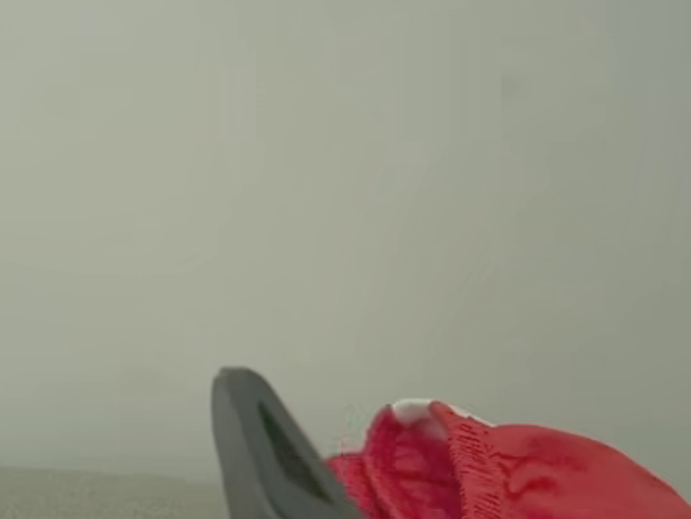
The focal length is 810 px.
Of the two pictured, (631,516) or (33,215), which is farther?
(33,215)

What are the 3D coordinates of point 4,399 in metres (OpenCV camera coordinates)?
(-0.242, 0.098, 0.551)

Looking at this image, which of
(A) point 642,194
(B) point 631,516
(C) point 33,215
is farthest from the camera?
(A) point 642,194

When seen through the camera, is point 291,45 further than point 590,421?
No

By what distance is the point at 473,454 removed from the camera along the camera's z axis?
0.335 metres

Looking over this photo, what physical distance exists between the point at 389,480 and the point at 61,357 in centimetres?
30.0

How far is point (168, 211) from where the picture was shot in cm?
54.6

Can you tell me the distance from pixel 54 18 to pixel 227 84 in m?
0.116

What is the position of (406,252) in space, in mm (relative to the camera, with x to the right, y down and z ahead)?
(37, -5, 588)

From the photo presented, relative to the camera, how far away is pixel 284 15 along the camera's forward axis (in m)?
0.533

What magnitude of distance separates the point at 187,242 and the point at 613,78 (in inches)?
10.89

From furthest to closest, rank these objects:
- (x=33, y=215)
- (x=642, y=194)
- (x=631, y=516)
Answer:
(x=642, y=194) → (x=33, y=215) → (x=631, y=516)

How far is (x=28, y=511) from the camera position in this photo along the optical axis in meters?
0.374

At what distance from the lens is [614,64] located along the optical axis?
1.920ft

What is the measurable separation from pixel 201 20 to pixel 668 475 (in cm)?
46.7

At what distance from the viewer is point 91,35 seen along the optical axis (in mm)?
508

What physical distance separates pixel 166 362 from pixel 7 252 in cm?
13.8

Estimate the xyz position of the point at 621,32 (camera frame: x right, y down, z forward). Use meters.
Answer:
(0.156, -0.134, 0.582)

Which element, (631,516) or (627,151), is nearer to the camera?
(631,516)

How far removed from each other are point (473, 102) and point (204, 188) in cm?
17.3

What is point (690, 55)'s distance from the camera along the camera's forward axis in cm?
59.4

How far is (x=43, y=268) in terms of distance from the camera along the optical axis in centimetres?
53.5

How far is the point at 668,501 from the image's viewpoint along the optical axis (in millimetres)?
372
